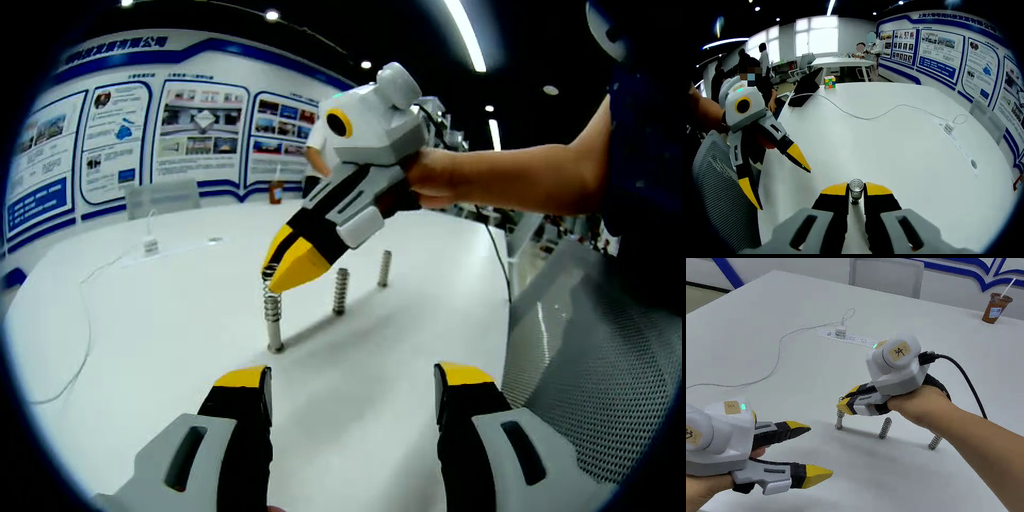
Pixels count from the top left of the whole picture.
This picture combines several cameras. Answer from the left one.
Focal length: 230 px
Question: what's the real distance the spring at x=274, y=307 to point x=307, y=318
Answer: 82 millimetres

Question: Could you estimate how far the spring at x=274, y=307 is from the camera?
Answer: 178 millimetres

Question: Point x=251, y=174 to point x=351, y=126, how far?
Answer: 2391 millimetres

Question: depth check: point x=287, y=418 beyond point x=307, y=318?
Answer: no

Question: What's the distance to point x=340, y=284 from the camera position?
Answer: 253 millimetres

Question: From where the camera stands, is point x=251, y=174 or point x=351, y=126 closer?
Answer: point x=351, y=126

